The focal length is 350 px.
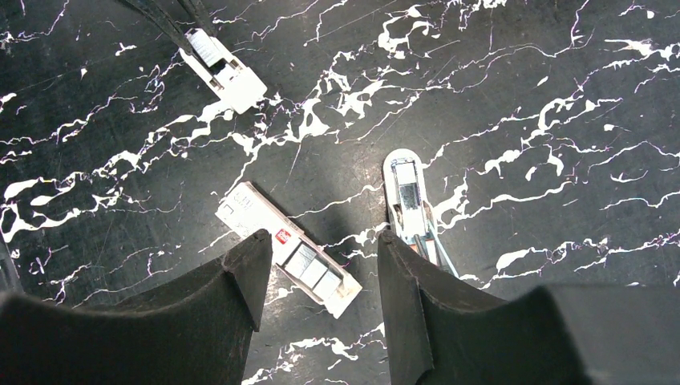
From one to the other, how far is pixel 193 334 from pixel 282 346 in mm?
199

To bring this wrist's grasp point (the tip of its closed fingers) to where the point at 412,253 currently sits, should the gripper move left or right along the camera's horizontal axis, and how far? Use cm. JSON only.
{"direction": "right", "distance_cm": 3.1}

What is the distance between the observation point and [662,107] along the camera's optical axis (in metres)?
0.26

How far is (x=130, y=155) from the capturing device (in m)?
0.25

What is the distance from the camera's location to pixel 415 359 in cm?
7.6

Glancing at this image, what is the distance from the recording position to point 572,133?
10.03 inches

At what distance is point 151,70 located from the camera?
0.26 metres

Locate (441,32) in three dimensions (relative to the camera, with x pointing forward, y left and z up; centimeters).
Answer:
(25.7, -7.5, 12.1)

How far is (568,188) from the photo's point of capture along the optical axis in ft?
0.83

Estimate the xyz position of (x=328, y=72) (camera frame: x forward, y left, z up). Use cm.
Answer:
(25.6, 0.9, 9.1)

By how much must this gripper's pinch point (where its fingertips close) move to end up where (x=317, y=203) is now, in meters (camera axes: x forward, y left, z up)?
(0.104, 0.009, 0.012)

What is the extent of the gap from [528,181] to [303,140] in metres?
0.17

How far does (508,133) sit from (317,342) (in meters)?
0.21

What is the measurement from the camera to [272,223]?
0.23 meters

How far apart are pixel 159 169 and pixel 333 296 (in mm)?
157

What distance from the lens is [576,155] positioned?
25.4 cm

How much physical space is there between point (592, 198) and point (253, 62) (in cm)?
26.9

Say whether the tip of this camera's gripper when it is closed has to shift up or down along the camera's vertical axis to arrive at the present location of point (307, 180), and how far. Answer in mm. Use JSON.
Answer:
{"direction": "up", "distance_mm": 29}

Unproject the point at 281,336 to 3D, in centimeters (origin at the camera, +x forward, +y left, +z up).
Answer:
(25.1, 4.3, -10.1)

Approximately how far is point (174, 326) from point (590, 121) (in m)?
0.30

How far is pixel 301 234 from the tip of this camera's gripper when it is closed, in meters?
0.09

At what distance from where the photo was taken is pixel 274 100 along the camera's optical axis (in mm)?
255
